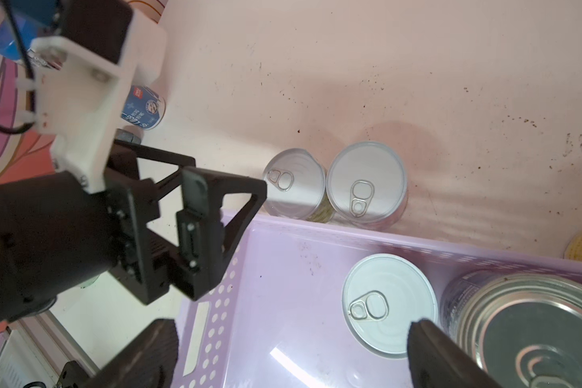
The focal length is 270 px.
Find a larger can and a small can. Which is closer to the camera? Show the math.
Larger can: pixel (553, 340), depth ≈ 14.6 cm
Small can: pixel (366, 180), depth ≈ 25.7 cm
Compare the depths: 14.6 < 25.7
Answer: larger can
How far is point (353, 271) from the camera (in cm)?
24.0
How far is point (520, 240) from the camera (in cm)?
24.7
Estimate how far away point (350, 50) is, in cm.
37.1
